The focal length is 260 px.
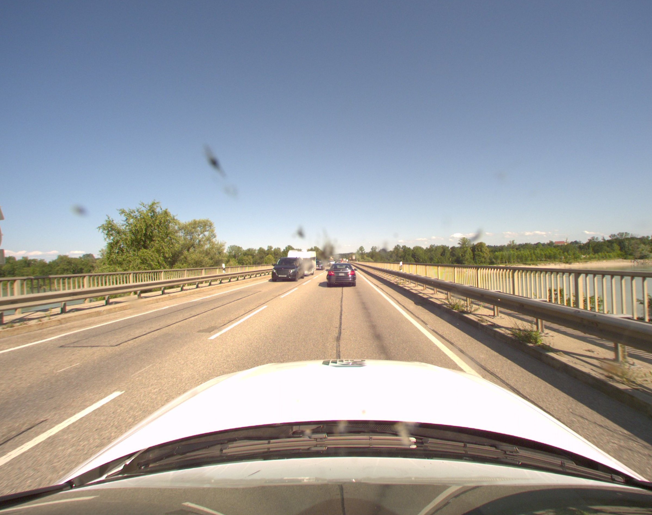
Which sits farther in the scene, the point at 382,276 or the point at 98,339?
the point at 382,276

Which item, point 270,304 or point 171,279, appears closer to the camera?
point 270,304

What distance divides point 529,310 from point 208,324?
6747mm

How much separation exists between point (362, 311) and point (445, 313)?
221 centimetres

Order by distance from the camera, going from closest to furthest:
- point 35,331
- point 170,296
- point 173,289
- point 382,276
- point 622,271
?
point 622,271 → point 35,331 → point 170,296 → point 173,289 → point 382,276

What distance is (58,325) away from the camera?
7001 mm

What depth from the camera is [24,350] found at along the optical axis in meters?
5.03

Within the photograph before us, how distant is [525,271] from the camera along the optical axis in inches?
253

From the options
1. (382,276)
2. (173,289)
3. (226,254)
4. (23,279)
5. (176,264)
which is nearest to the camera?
(23,279)

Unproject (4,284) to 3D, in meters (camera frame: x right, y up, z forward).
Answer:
(-8.44, -0.70, 7.44)

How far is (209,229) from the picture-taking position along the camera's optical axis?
23366mm

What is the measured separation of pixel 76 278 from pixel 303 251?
18.9 metres

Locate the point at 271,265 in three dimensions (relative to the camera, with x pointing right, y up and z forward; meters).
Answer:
(-6.58, -0.97, 32.94)

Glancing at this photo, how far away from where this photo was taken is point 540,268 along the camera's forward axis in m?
5.80

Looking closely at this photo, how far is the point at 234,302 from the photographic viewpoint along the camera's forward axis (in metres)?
9.98

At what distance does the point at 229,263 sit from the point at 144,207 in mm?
7215

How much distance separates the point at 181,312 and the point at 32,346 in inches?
126

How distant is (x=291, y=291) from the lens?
43.5 feet

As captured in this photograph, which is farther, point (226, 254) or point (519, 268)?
point (226, 254)

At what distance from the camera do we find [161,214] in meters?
19.1

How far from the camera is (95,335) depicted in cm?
586

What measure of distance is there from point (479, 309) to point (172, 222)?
64.0ft

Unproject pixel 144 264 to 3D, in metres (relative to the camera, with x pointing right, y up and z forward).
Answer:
(-11.09, -0.45, 16.85)
